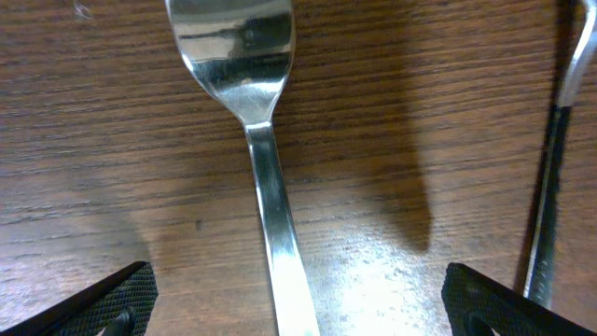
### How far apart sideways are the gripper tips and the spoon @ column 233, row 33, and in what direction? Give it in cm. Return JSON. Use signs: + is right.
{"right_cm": -1.4}

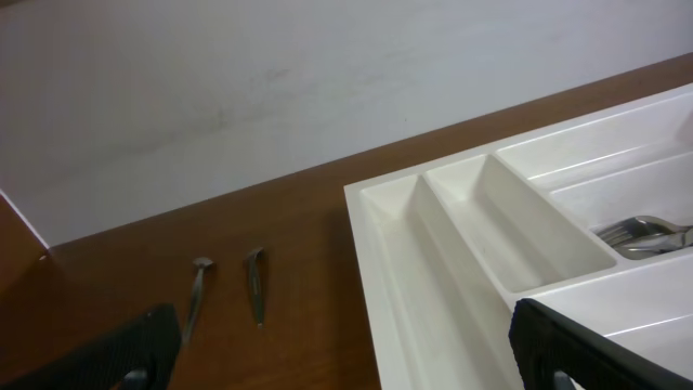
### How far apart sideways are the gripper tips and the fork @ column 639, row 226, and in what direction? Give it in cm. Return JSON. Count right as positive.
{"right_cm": 25.0}

